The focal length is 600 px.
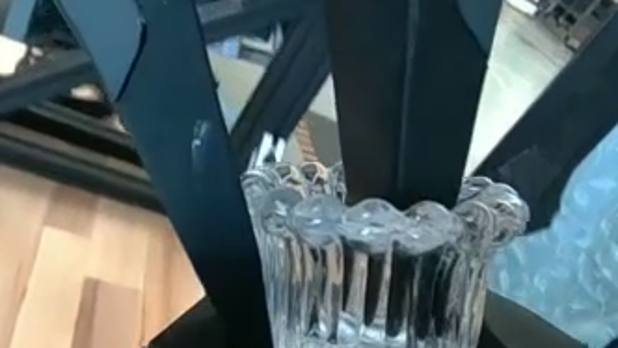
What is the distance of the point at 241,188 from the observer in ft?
0.268

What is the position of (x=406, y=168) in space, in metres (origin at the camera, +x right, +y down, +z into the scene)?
(0.014, -0.001, 0.087)

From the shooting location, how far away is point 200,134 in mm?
78

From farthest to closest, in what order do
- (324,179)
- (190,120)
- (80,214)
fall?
(80,214)
(324,179)
(190,120)

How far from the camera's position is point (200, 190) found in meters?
0.080

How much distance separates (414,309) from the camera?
8.2cm

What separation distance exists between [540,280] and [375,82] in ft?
8.346

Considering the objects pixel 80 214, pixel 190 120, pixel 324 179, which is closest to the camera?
pixel 190 120

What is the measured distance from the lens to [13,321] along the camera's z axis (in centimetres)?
36.3

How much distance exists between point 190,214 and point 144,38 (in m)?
0.024

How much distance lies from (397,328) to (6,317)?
349 mm

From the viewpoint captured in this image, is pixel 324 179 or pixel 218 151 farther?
pixel 324 179

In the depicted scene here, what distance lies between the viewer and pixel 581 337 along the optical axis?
2202mm

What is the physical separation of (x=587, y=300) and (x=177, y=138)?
7.997 feet

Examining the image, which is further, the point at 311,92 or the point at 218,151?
the point at 311,92

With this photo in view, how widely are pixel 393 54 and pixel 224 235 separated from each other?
0.035m

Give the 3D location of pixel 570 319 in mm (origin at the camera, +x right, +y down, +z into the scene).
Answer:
(977, 545, 2259)

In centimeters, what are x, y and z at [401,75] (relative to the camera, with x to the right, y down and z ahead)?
(1.3, -1.4, 8.5)

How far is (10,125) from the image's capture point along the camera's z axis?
0.463 meters

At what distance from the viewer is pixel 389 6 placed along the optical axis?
0.087 m

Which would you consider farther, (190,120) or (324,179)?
(324,179)

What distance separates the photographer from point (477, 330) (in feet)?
0.267
